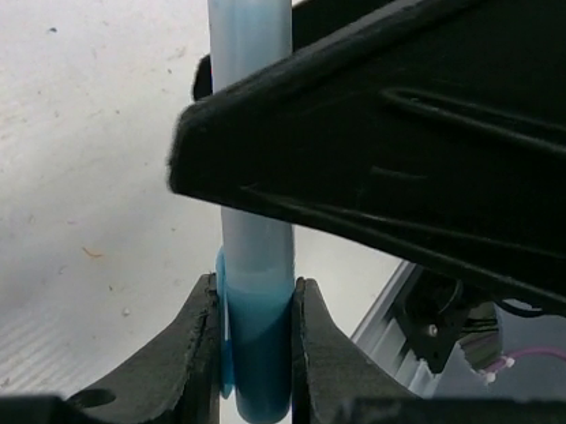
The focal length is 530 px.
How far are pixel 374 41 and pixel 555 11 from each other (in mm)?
27

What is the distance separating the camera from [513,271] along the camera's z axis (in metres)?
0.086

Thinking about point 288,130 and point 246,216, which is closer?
point 288,130

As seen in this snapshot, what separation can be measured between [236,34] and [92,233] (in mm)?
176

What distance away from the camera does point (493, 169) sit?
0.083 meters

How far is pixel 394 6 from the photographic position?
0.082 m

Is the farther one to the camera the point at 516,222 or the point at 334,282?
the point at 334,282

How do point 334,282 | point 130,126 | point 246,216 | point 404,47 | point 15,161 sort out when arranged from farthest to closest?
point 334,282
point 130,126
point 15,161
point 246,216
point 404,47

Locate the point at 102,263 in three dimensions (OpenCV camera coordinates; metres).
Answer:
(-0.083, 0.024, 0.250)

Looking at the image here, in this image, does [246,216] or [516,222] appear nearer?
[516,222]

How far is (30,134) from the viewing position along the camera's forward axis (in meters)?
0.239

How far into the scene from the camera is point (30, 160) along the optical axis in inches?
9.30

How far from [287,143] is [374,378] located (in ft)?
0.126

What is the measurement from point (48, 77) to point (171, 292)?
0.119 metres

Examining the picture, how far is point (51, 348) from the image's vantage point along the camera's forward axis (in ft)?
0.740

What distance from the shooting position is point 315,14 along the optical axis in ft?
0.433

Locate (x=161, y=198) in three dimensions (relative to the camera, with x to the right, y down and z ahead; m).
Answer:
(-0.063, -0.007, 0.280)

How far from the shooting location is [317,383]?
0.079 m

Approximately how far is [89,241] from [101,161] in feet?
0.132

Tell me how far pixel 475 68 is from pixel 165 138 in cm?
23.2

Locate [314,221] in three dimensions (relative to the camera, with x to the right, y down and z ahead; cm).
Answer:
(0.5, 0.2, 8.8)

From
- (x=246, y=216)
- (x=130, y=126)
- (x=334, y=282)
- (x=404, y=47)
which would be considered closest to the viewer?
(x=404, y=47)

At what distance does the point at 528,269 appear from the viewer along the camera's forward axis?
0.286 ft
